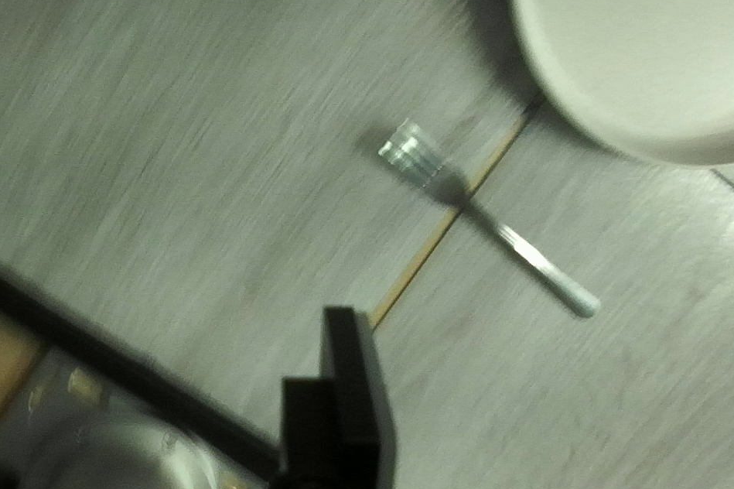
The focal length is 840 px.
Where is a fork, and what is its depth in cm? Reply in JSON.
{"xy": [412, 153], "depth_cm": 50.5}
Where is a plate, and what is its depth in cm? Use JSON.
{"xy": [711, 34], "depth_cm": 49.1}
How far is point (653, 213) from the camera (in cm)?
52.3
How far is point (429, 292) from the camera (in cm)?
53.1
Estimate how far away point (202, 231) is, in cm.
51.2
